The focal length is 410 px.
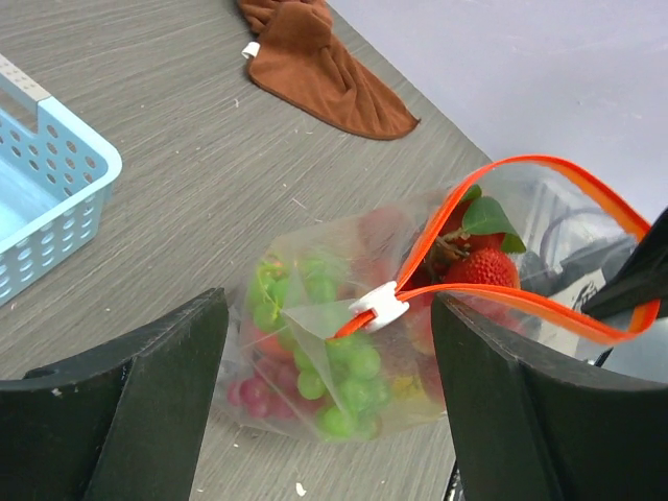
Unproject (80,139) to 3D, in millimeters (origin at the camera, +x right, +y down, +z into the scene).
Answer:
(-154, -69, 247)

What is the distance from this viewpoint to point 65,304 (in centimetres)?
27.6

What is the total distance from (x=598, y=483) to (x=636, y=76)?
2.336ft

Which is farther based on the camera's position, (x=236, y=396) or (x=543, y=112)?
(x=543, y=112)

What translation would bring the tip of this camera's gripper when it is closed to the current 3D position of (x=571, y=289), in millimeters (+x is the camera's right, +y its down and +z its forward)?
(140, 5, 86)

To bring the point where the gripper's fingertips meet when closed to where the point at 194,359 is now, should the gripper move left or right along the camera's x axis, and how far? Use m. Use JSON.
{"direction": "left", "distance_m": 0.037}

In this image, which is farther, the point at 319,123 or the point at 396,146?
the point at 396,146

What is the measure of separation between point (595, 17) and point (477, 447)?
2.229ft

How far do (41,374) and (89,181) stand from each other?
23.8cm

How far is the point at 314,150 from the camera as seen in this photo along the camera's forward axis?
0.48 meters

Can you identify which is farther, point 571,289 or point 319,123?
point 319,123

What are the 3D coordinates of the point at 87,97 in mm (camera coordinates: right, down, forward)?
(-220, -138, 361)

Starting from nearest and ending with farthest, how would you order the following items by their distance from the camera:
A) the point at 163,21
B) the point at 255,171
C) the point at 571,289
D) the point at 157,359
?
the point at 157,359
the point at 571,289
the point at 255,171
the point at 163,21

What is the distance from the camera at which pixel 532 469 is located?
0.07 metres

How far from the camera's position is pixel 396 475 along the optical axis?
1.100 ft

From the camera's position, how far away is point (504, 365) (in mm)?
86

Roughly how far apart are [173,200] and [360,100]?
310 millimetres

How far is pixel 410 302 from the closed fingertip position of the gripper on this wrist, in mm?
41

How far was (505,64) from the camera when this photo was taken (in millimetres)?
646

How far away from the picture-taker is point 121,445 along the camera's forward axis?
2.96 inches

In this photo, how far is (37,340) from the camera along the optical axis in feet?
0.85

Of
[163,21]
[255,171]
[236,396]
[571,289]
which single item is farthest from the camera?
[163,21]

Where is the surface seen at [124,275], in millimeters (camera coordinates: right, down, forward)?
(-157, 17, 305)

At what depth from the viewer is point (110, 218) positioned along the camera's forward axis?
1.049ft

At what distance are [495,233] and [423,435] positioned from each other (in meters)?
0.22

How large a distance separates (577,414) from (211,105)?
443mm

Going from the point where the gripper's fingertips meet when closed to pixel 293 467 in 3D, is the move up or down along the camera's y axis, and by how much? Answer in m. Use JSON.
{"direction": "down", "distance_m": 0.141}
